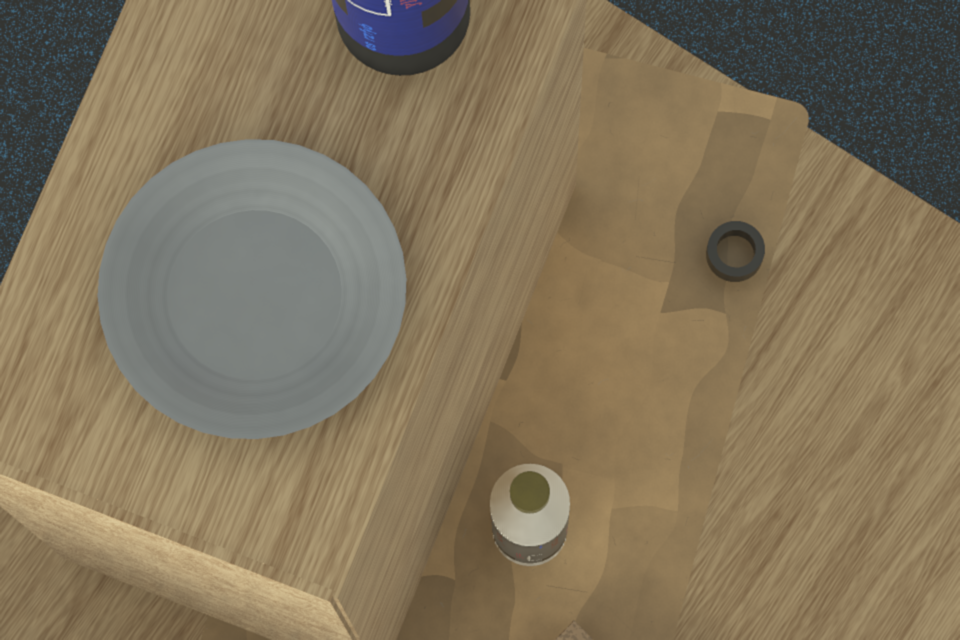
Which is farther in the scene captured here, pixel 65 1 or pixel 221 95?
pixel 65 1

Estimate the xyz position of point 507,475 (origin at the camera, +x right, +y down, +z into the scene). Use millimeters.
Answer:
(21, 118, 2002)

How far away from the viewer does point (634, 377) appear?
2.15 metres

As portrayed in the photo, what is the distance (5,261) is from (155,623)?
849 mm

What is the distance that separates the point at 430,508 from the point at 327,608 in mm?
326

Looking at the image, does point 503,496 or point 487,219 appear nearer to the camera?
point 487,219

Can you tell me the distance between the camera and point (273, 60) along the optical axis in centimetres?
170.7

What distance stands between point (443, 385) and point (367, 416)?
128mm

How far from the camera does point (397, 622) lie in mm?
2064

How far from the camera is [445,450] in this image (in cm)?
194.1

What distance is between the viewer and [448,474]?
6.661 ft

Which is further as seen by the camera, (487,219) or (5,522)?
(5,522)

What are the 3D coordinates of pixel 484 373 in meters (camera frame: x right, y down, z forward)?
(0.003, 0.041, 2.017)

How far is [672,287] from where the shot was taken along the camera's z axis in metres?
2.17

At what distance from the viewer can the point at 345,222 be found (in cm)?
166.8

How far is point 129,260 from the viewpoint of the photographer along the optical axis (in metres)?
1.66

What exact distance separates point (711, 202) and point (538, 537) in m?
0.36
